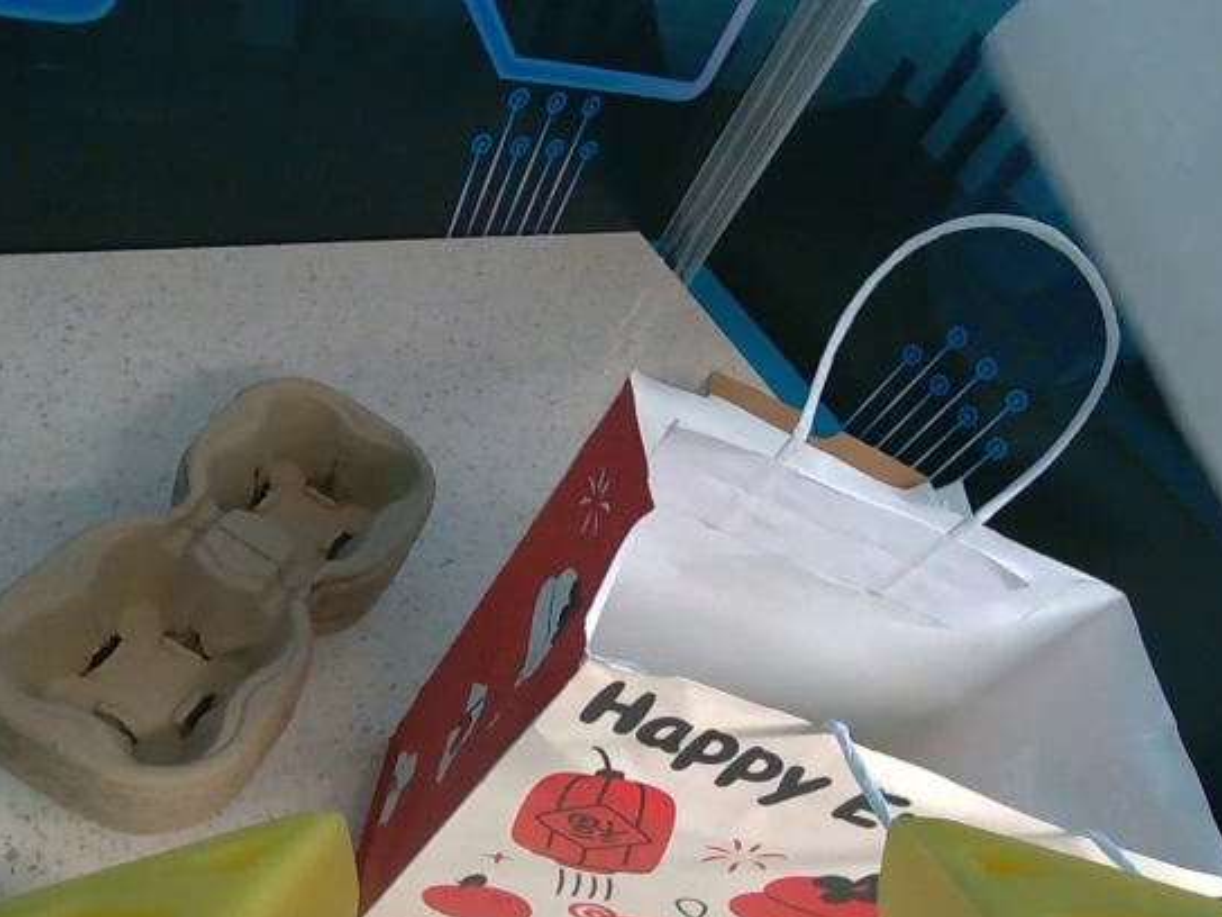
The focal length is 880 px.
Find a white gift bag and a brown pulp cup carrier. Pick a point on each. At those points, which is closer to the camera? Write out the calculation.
White gift bag: pixel (627, 837), depth ≈ 25.1 cm
Brown pulp cup carrier: pixel (142, 664), depth ≈ 35.9 cm
Depths: 25.1 < 35.9
Closer: white gift bag
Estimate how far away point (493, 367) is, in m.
0.651
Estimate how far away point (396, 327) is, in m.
0.630
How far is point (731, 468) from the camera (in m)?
0.293
